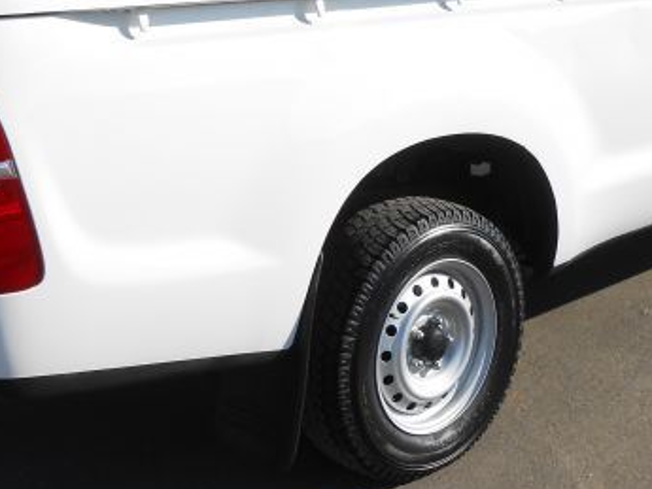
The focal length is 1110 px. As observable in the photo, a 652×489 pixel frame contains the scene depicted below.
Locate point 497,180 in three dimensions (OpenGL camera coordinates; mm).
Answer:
(521, 196, -3366)

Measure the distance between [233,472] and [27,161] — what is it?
4.34 ft

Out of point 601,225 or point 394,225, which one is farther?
point 601,225

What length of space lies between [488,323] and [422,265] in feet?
1.26

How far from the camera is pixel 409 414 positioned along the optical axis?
10.2ft

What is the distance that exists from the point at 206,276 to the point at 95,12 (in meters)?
0.64

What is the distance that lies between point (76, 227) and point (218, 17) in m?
0.56

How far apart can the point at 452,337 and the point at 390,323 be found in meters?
0.28

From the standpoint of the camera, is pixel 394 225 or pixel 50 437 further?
pixel 50 437

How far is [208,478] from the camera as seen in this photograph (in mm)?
3176

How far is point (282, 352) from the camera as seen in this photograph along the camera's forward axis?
2.72 m

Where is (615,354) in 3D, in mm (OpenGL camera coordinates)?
(996, -373, -3886)

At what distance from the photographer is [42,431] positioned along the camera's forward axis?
3.46 metres

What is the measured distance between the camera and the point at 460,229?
2989 millimetres

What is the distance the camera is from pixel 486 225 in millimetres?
3094

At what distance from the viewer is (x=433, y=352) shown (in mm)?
3136

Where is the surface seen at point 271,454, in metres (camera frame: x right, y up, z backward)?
(-0.14, -0.52, -2.87)

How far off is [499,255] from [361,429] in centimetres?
63

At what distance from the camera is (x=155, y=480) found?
3.16 meters

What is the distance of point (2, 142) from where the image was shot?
2.18m
